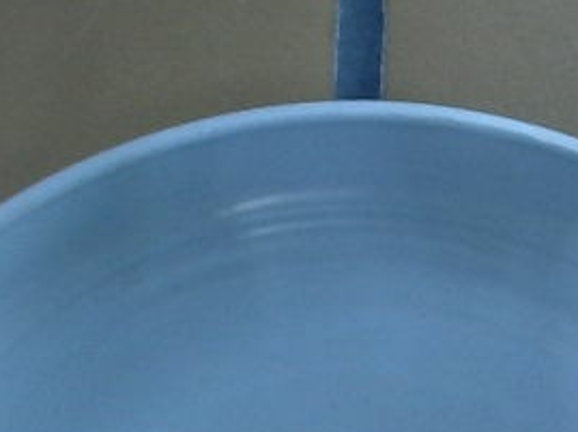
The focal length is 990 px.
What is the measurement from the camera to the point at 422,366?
174 mm

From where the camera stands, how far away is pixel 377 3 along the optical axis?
0.189 metres

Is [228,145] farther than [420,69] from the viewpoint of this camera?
No

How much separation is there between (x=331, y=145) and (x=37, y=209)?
4.7 cm

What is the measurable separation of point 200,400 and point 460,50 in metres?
0.080

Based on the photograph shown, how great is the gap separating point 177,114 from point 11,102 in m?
0.031

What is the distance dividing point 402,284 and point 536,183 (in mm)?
30

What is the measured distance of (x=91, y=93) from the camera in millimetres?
187

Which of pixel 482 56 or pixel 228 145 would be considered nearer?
pixel 228 145

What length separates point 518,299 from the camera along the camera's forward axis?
17.3 cm

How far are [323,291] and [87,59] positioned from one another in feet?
0.206

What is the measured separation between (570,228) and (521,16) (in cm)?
4.7

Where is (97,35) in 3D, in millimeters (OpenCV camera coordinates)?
(-36, -34, 189)

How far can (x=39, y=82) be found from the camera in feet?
0.615

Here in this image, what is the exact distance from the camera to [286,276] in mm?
174

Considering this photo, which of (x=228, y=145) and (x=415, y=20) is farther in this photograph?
(x=415, y=20)

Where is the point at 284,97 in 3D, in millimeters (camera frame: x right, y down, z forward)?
(-1, -22, 186)

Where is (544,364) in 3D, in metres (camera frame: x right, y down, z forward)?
(0.044, 0.026, 0.173)

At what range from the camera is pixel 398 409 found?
17.3 centimetres

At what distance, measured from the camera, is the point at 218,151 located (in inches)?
6.22

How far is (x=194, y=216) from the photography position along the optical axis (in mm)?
166
